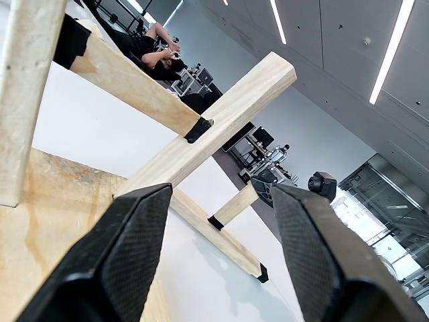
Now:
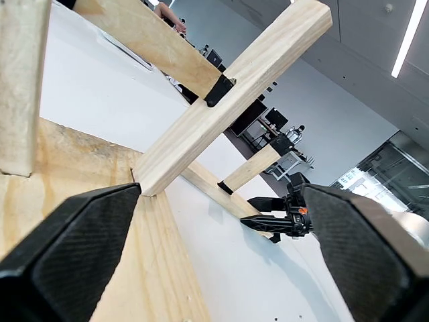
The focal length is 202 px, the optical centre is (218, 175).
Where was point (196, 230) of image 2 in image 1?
[174, 253]
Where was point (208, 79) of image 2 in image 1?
[188, 121]
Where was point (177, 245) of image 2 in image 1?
hidden
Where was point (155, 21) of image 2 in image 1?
[142, 78]
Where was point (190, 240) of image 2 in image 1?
[167, 264]
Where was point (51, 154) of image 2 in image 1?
[37, 183]
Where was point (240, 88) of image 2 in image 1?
[217, 129]
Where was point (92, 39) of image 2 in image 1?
hidden
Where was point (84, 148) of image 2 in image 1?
[68, 176]
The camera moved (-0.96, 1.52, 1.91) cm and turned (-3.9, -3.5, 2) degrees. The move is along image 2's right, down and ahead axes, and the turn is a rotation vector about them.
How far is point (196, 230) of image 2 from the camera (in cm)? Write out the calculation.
In image 1: (174, 253)
Lens distortion: small
With the camera's turn undone = (174, 253) rotated by (3.9, 3.5, -2) degrees = (190, 238)
Shift in y = 238 - 230 = 8 px, too small to triangulate
Depth by eye ≈ 23.1 cm
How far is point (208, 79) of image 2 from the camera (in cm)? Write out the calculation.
In image 1: (188, 121)
Lens distortion: small
With the camera's turn undone = (188, 121) rotated by (3.9, 3.5, -2) degrees = (198, 107)
Shift in y = 107 - 79 = 28 px
Pixels from centre = 107 - 175 = -68 px
Depth = (focal length * move down - pixels from centre * move ahead) / shift = (202 * 1.52 - (-68) * 1.91) / 28 = (307.04 - (-129.88)) / 28 = 436.92 / 28 = 15.6 cm
